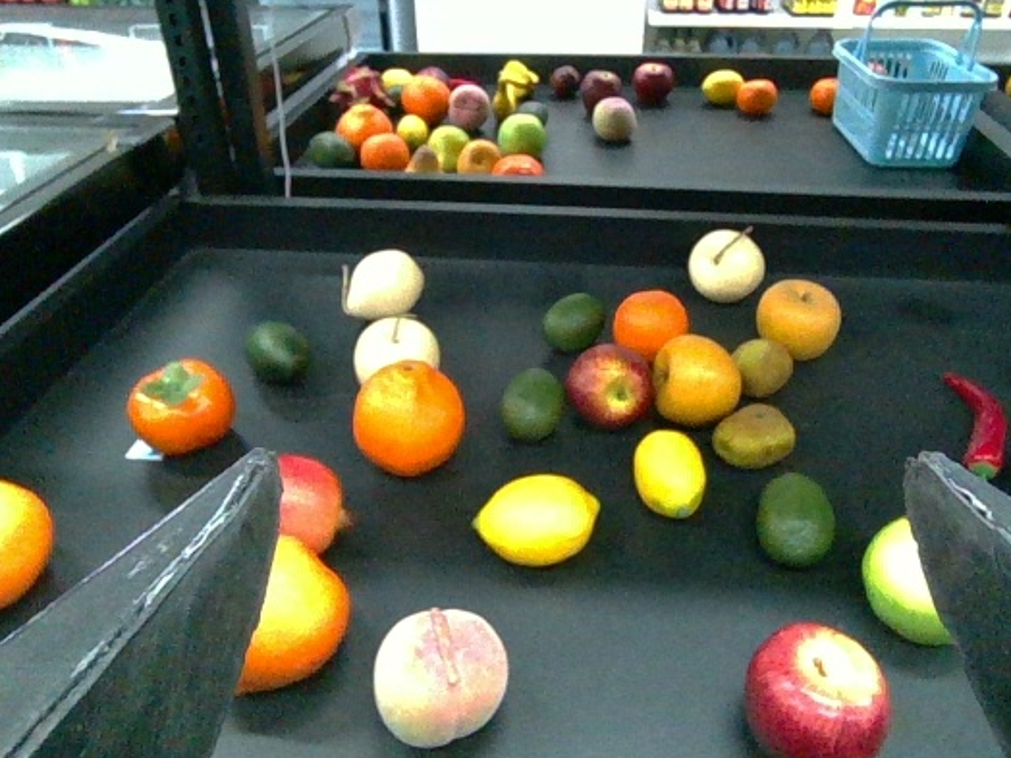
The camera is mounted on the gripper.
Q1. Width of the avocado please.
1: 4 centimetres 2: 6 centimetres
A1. 2

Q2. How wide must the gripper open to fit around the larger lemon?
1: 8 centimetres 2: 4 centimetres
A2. 1

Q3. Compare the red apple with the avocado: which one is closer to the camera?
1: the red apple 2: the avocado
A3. 1

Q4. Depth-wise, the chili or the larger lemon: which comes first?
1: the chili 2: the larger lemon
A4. 2

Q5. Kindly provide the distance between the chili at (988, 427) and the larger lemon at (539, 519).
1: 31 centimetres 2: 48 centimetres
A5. 2

